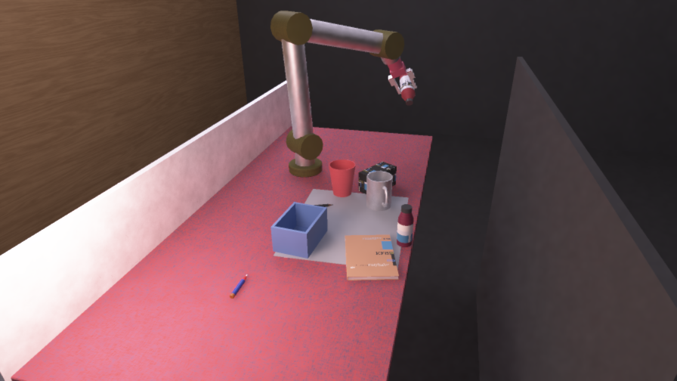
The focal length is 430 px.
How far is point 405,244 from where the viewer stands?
47.33 inches

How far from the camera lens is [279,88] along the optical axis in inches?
78.12

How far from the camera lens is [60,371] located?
2.756ft

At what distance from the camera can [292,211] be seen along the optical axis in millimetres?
1262

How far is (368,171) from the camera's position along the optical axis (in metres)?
1.492

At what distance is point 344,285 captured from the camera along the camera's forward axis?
106.4 centimetres

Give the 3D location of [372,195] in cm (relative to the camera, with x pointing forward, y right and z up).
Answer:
(137.5, 10.8, -1.6)

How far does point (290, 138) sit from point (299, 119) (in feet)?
0.340

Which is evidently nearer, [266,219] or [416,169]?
[266,219]

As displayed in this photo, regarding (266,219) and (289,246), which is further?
(266,219)

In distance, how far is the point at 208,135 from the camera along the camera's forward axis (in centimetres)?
142.7

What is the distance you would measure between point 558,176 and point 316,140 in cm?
87.0

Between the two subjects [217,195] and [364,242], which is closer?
[364,242]

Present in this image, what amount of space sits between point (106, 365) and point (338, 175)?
84.2 centimetres

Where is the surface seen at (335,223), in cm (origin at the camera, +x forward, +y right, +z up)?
(132.5, -0.8, -10.2)

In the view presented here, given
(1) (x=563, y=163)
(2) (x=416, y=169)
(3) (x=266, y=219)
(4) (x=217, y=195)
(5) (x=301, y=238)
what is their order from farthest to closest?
(2) (x=416, y=169) > (4) (x=217, y=195) > (3) (x=266, y=219) > (5) (x=301, y=238) > (1) (x=563, y=163)

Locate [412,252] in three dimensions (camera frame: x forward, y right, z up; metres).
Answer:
(2.699, 0.470, -0.394)

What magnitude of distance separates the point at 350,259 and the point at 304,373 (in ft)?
1.201

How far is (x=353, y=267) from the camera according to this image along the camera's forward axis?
1.106 m

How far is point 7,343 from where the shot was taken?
32.09 inches

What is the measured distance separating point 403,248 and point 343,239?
0.176 meters

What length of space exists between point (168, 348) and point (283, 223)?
44.9cm

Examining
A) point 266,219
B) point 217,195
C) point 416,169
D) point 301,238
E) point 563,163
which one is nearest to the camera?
point 563,163
